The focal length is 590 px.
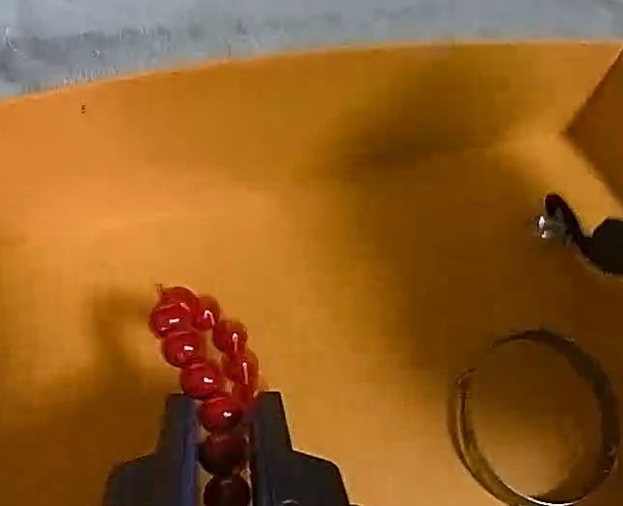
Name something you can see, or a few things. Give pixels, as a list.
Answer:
- red bead bracelet (206, 351)
- gold bangle (535, 417)

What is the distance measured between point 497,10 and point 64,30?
26.5 cm

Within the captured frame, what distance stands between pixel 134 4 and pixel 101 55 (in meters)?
0.05

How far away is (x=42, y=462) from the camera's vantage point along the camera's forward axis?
0.14 m

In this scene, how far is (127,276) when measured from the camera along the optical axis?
18.2 cm

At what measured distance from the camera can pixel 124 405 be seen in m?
0.16

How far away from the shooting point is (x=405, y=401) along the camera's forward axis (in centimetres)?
17.6

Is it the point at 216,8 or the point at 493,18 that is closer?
the point at 216,8

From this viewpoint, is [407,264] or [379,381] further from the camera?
[407,264]

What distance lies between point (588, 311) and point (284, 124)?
0.14 metres

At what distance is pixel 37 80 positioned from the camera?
22.7 cm

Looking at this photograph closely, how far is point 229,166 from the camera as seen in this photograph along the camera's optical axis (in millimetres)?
193

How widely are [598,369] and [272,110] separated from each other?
0.14 metres

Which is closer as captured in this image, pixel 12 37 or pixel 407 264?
pixel 407 264

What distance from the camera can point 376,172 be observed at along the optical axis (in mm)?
231

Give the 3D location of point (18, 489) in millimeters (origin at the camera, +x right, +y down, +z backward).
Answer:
(-76, 64, -135)

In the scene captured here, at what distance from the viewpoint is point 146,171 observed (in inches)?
6.99

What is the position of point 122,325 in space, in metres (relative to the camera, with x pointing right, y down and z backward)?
(-0.057, 0.022, -0.172)
